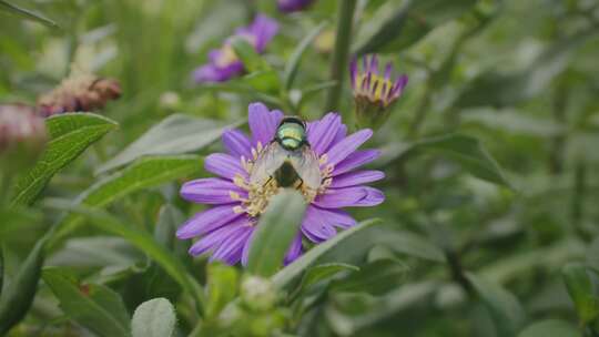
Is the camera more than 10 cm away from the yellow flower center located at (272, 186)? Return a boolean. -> True
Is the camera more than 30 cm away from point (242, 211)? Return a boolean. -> False
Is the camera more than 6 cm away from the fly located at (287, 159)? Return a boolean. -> True
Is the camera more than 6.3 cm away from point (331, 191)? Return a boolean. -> True
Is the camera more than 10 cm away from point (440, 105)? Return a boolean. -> True
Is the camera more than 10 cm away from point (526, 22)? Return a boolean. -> True
